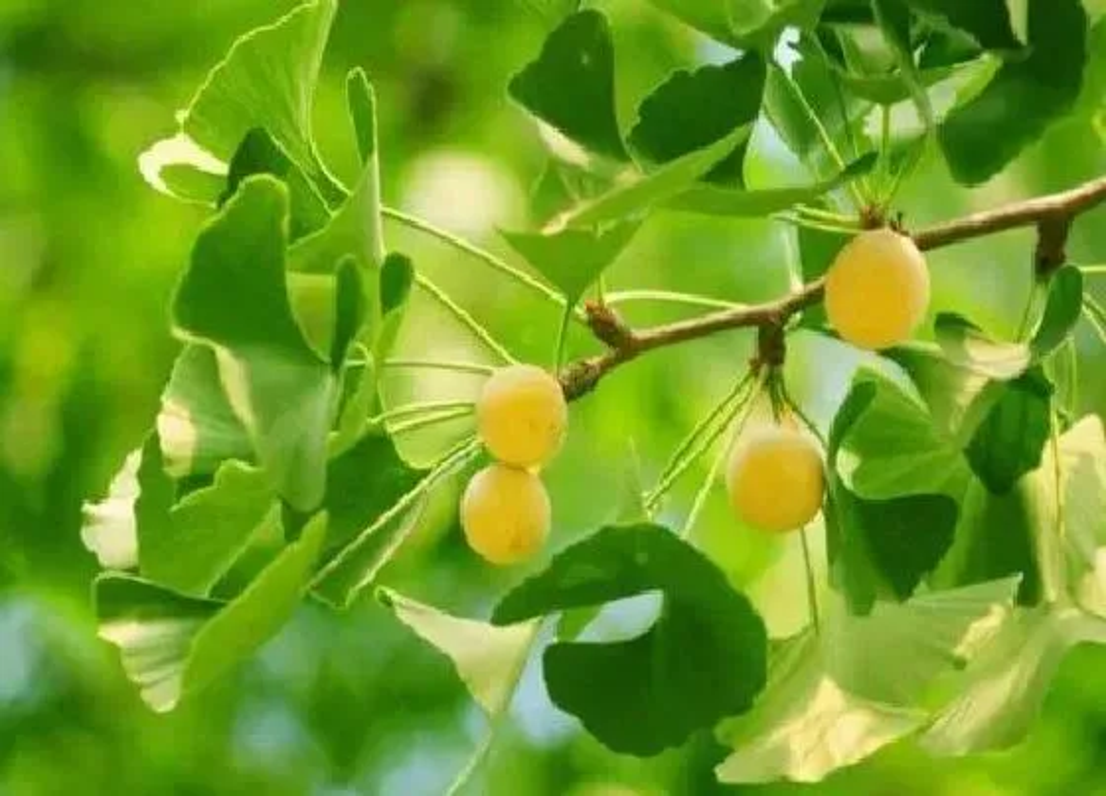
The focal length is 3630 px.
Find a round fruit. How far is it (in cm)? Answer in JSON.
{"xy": [877, 289], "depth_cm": 77.9}
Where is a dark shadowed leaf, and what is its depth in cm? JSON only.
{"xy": [652, 660], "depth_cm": 79.6}
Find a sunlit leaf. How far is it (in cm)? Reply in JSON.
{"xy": [261, 338], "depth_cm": 74.2}
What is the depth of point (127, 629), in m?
0.747
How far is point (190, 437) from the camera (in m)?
0.760
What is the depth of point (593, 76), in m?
0.763
